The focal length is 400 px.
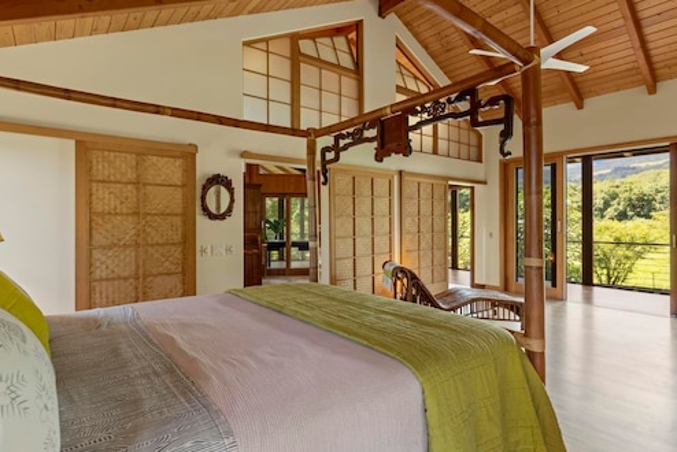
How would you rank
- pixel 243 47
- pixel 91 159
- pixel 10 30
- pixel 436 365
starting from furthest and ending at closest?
pixel 243 47 > pixel 91 159 > pixel 10 30 > pixel 436 365

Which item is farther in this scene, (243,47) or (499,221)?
(499,221)

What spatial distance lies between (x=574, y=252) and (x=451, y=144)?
3.30 metres

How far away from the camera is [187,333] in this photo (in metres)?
1.71

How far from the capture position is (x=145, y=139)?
12.7 ft

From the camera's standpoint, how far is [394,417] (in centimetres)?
110

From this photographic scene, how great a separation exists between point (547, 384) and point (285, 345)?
232 cm

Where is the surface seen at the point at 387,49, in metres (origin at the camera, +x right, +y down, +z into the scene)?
(0.72, -2.56, 5.70)

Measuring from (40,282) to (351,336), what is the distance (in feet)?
10.2

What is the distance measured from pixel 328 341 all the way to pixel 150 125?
10.7 feet

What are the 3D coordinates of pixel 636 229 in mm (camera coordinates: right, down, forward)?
(5520, 62, 6951)

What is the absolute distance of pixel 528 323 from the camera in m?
1.59

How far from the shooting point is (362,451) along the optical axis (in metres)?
1.03

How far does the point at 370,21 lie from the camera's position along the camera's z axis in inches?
216

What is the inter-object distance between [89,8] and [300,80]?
2.52 m

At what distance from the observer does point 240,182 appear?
4455mm

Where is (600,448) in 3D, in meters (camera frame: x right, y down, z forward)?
(1.39, 1.18, 2.03)

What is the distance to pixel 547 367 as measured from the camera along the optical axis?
314 centimetres

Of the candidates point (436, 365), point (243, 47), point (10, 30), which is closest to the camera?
point (436, 365)

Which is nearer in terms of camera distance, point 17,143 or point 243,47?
point 17,143

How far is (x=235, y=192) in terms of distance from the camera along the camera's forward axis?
4403 mm

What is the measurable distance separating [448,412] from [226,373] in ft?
2.21

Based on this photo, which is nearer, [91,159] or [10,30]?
[10,30]
